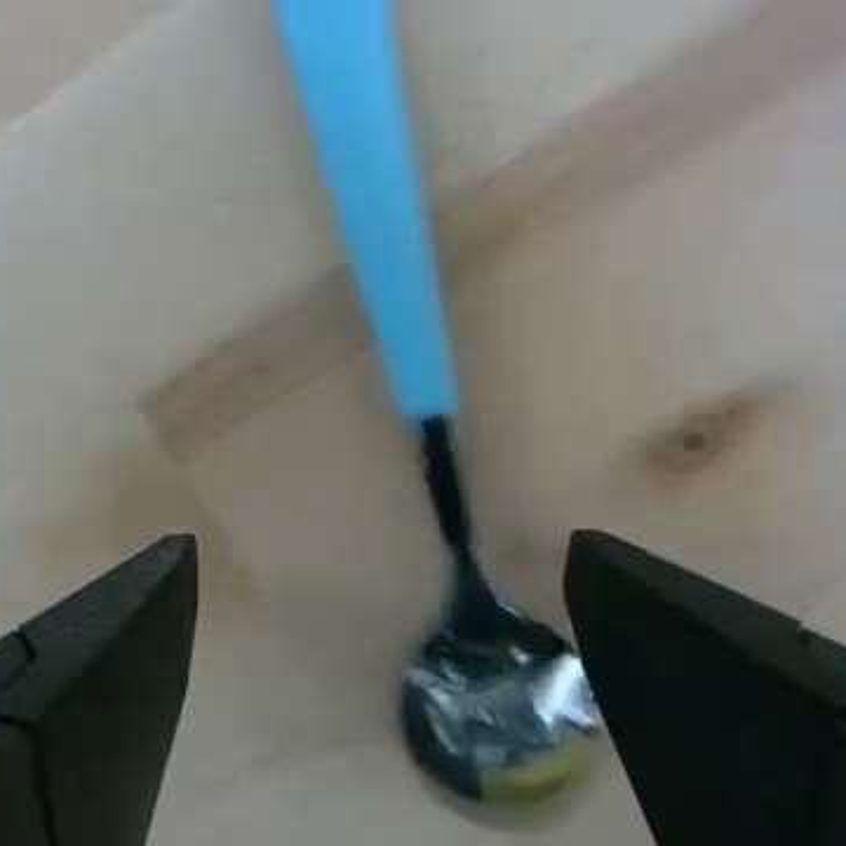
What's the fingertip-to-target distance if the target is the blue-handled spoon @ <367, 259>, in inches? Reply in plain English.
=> Measured from the fingertips, the blue-handled spoon @ <367, 259> is 1.7 in away.
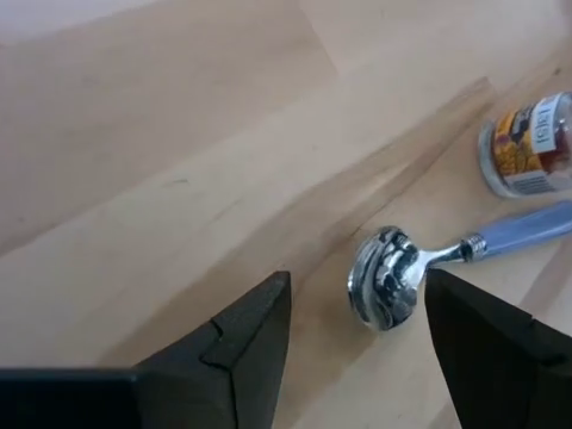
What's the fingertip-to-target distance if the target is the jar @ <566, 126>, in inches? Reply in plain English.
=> Measured from the fingertips, the jar @ <566, 126> is 4.4 in away.
